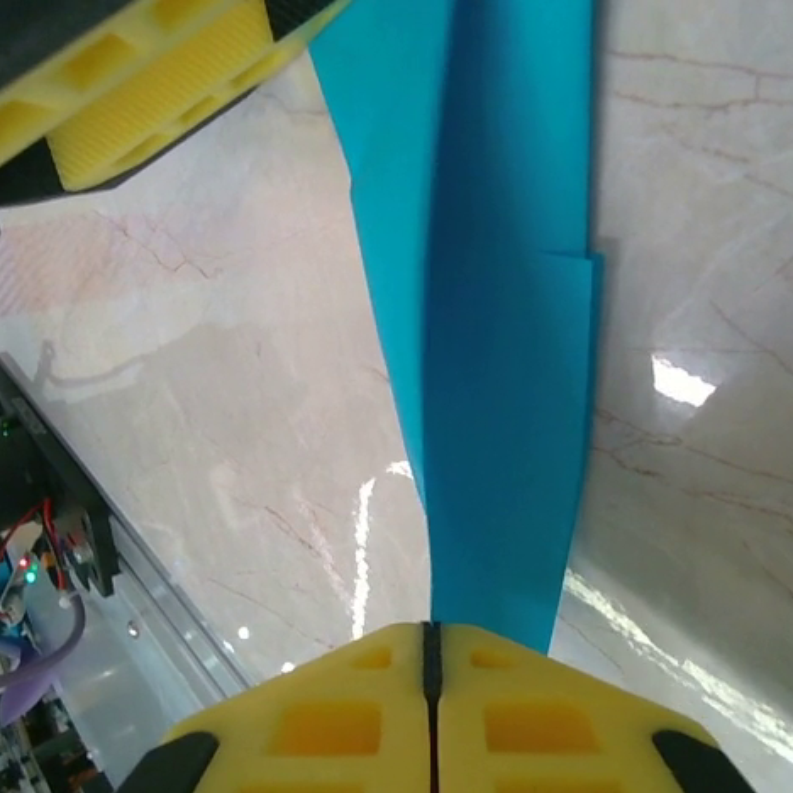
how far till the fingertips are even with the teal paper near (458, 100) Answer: Something like 34 millimeters.
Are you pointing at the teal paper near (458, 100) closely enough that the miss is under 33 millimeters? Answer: no
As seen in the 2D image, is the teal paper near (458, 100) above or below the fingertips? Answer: The teal paper near (458, 100) appears above the fingertips in the 2D image.
